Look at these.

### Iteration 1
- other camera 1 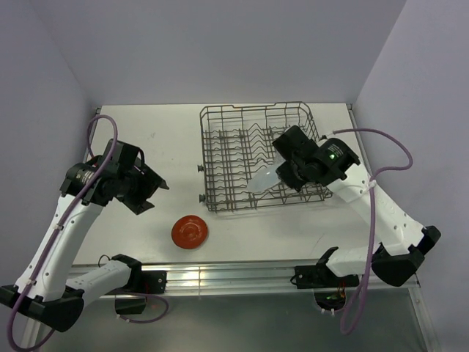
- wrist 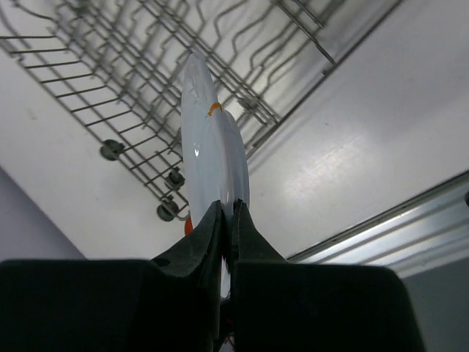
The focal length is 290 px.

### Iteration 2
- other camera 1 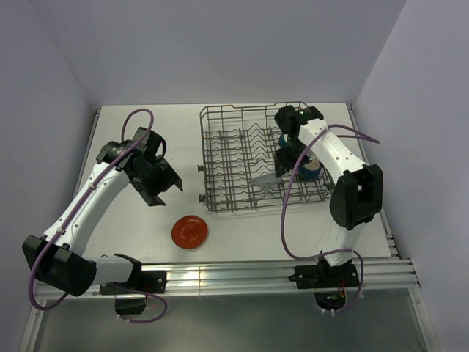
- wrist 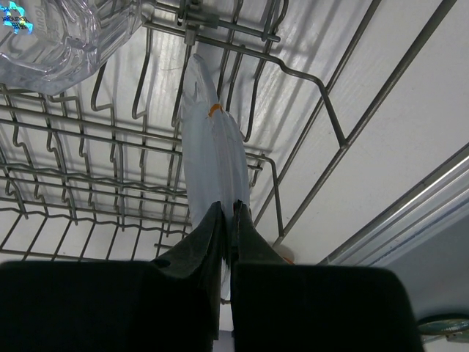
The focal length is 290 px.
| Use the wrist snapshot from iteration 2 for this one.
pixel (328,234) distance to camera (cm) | 41.4 |
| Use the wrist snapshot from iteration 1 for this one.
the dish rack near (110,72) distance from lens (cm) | 45.4 |
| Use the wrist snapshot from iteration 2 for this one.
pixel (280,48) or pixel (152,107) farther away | pixel (152,107) |
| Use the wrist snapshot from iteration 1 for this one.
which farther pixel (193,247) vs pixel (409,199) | pixel (409,199) |
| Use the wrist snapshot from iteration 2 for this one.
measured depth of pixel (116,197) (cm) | 34.3 |
